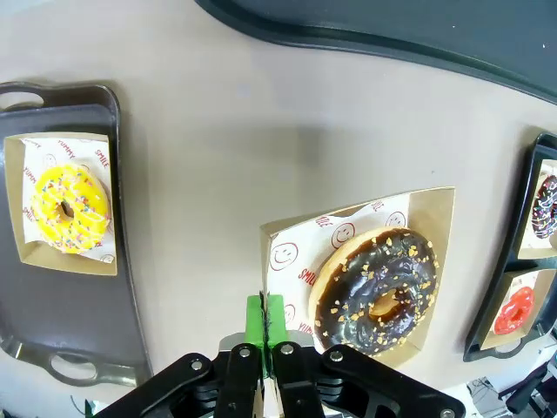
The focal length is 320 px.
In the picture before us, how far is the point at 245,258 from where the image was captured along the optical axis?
0.344 meters

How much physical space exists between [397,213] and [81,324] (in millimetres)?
400

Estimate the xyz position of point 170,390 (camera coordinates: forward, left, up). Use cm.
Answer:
(8.5, 3.3, -5.5)

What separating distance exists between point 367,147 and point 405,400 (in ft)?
0.905

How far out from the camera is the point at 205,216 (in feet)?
1.059

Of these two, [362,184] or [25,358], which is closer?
[362,184]

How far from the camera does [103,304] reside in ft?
1.126

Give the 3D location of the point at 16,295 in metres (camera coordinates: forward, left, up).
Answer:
(0.329, 0.364, -0.114)

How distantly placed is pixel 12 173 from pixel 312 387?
344 mm

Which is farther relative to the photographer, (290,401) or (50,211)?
(50,211)

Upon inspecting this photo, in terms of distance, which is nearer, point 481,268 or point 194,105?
point 194,105

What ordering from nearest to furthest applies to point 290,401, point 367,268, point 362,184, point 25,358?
point 290,401, point 367,268, point 362,184, point 25,358

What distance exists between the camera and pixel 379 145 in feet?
1.039

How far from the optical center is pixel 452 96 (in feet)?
0.998

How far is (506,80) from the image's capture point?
11.73 inches

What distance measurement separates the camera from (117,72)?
10.34 inches

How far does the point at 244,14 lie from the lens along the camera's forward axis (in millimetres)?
259

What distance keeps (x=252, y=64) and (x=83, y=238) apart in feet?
0.774

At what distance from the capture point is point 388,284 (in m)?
0.174

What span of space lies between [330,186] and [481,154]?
208mm

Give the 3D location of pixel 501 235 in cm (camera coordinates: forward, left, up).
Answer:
(37.8, -33.5, -3.0)

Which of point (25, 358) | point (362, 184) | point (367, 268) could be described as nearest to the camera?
point (367, 268)

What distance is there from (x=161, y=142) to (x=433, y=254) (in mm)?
259
